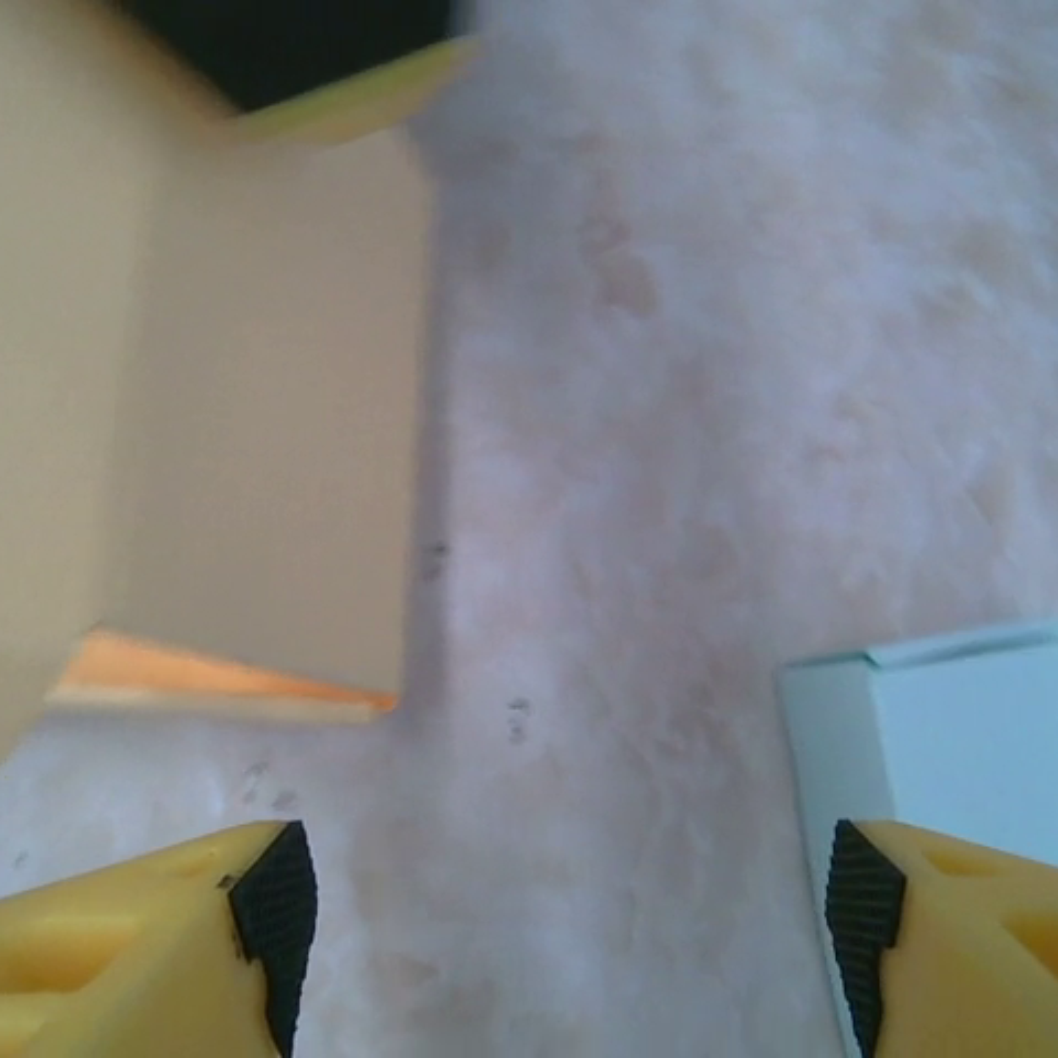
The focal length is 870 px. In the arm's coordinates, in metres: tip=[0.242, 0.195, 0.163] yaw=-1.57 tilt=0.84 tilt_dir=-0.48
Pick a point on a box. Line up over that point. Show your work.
Box: pixel (953, 737)
Where the gripper would land: (300, 817)
Offset right in the image ≈ 0.197 m
Offset up in the image ≈ 0.022 m
Image right, in the arm's axes = (cos(yaw), sin(yaw)) = (cos(-1.57), sin(-1.57)) = (0.001, -1.000)
Image up, in the arm's axes = (-sin(yaw), cos(yaw)) = (1.000, 0.001)
Move = offset right × image right + offset up × image up = 0.197 × (0.001, -1.000) + 0.022 × (1.000, 0.001) = (0.022, -0.197) m
Goal = tip + move = (0.242, 0.195) + (0.022, -0.197) = (0.264, -0.002) m
Length of the move = √(0.022² + (-0.197)²) = 0.198 m
Lined up before the move (within 0.02 m)? 0.198 ≥ 0.02, so no
